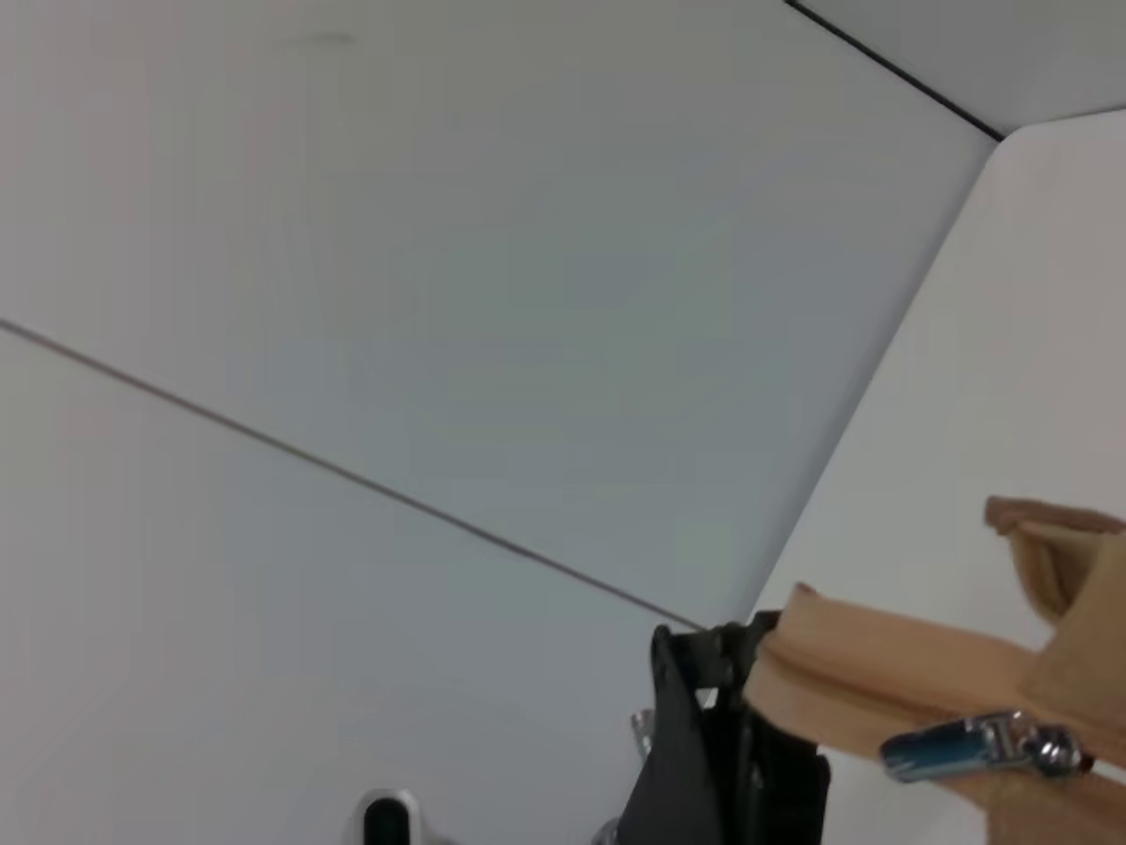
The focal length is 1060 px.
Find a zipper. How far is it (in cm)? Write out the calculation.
Pixel: (986, 749)
Endpoints: (986, 716), (988, 770)
Apparent size = √((988 − 986)² + (770 − 716)²) = 54 px
Actual size ≈ 1.2 cm
Distance from the camera = focal length × actual size / apparent size = 1060 × 1.2 / 54 = 23.6 cm
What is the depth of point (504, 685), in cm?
74.8
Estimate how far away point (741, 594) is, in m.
0.778
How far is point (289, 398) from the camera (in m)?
0.676
